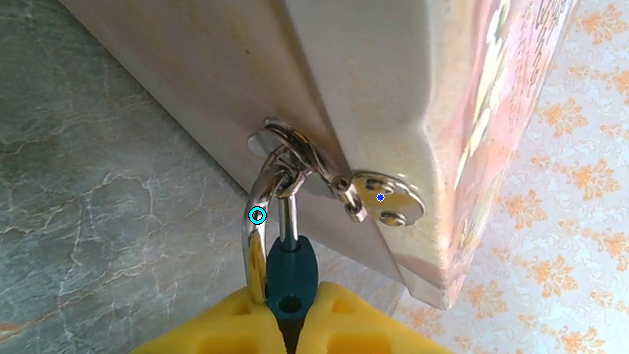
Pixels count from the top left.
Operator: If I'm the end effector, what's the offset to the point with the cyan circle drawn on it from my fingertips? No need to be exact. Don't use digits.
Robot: one centimetre to the left; three centimetres up; zero centimetres back
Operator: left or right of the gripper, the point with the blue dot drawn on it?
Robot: right
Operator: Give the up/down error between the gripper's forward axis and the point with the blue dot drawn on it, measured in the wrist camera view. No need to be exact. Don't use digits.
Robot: three centimetres up
